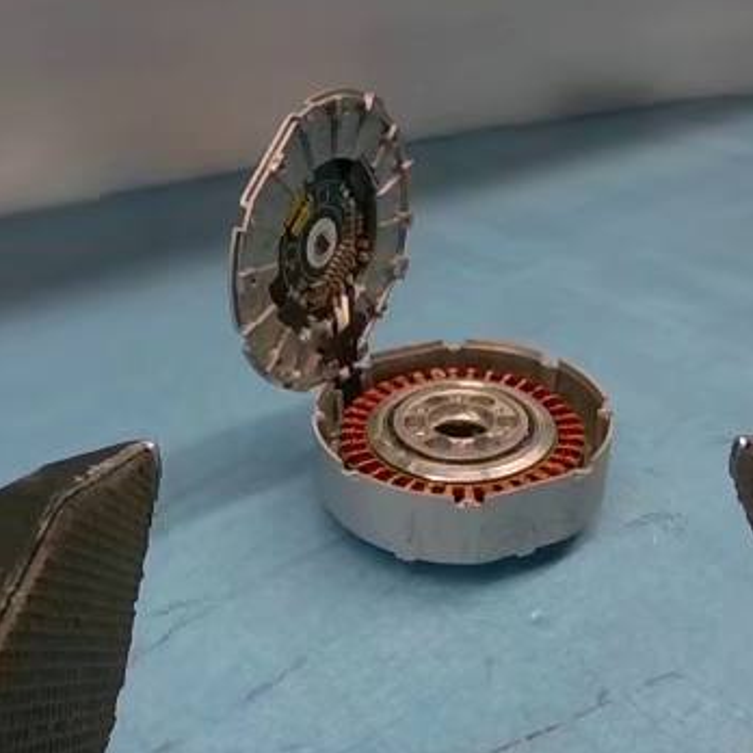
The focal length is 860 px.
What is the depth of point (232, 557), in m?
0.262
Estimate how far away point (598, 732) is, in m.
0.204
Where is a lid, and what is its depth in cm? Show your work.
Pixel: (316, 267)
Edge pixels: (302, 387), (339, 91)
Size in the image = sqrt((339 - 302)^2 + (387 - 91)^2) = 298 px
Real size: about 9.1 cm
Depth = focal length * real size / size in the image = 860 * 9.1 / 298 = 26.3 cm
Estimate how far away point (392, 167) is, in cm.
28.3
